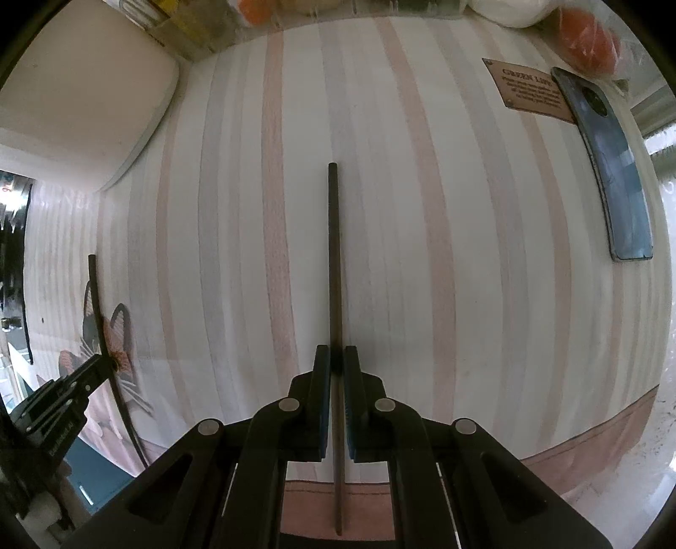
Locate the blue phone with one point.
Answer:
(612,186)

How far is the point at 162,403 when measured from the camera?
184mm

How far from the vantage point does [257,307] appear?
0.160 m

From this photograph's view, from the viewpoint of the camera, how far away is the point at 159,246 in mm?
170

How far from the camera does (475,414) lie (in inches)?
5.67

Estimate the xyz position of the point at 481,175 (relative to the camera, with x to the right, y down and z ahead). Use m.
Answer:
(0.088, -0.069, 0.132)

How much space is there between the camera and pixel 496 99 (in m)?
0.125

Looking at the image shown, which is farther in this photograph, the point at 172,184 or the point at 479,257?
the point at 172,184

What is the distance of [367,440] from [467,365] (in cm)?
10.6

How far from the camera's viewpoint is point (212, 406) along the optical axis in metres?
0.170

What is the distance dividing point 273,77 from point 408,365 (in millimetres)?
227

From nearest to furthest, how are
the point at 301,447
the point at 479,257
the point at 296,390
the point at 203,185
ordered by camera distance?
the point at 301,447 < the point at 296,390 < the point at 479,257 < the point at 203,185

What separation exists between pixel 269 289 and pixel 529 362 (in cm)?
17.9

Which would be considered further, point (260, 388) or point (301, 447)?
point (260, 388)

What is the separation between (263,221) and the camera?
15.6cm

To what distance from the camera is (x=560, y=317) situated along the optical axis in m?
0.131

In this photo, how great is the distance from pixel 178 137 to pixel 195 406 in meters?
0.223

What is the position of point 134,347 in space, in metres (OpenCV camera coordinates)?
(-0.189, 0.056, 0.185)
